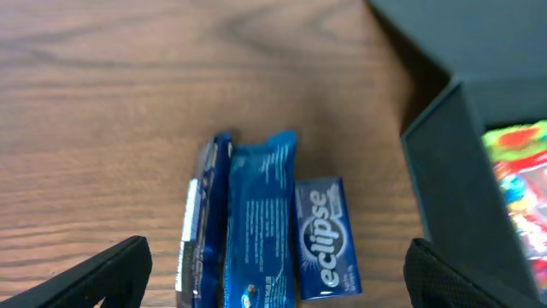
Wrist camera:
Question: A cursor meant for the blue Eclipse gum pack at x=327, y=269 was placed on the dark blue foil snack pack at x=203, y=225 by mistake. Which direction, as seen in this photo, corrects it: left or right?
Answer: right

Question: If a scanner moves across this frame right to left, which of the dark blue foil snack pack at x=203, y=225 or the blue Eclipse gum pack at x=327, y=269 gets scanned earlier?
Answer: the blue Eclipse gum pack

